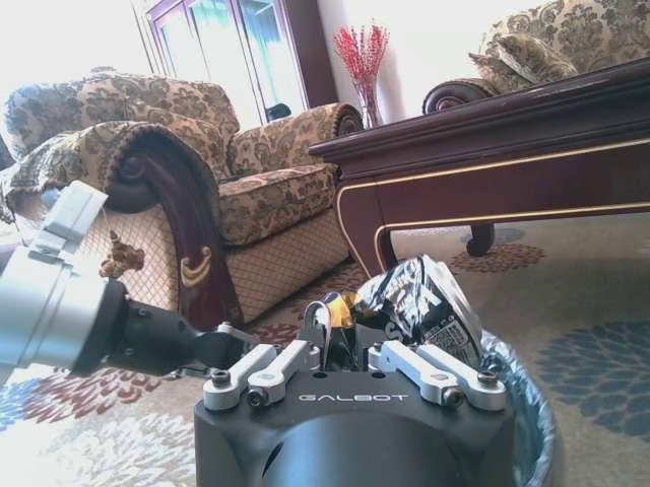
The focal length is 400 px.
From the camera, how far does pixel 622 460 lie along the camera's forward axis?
1.751 feet

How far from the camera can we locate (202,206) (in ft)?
3.537

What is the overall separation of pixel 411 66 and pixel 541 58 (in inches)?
46.08

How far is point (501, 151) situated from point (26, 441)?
3.902 ft

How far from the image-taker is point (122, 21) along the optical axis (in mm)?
3445

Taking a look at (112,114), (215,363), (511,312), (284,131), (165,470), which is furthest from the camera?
(284,131)

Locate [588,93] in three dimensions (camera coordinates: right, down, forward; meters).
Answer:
(0.370, -0.211, 0.542)

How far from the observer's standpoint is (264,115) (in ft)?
10.446

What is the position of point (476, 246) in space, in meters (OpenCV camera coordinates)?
(0.566, -0.002, 1.433)

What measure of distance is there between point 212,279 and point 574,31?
80.34 inches

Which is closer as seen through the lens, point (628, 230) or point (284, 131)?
point (628, 230)

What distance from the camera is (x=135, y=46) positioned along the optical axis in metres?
3.531

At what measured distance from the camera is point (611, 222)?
1.445 metres

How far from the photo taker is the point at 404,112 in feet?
9.142

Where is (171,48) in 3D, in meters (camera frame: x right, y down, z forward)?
(-1.330, -1.775, 3.513)

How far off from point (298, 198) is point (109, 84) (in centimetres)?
89.9

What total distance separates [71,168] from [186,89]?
1.078 m

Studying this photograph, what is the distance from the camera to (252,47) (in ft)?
9.836

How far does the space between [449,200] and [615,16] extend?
1812 mm

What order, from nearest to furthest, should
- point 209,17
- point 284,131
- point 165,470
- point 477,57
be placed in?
point 165,470 → point 284,131 → point 477,57 → point 209,17

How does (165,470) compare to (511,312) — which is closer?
(165,470)

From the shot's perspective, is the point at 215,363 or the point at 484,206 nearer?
the point at 215,363

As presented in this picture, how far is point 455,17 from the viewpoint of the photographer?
7.958 ft
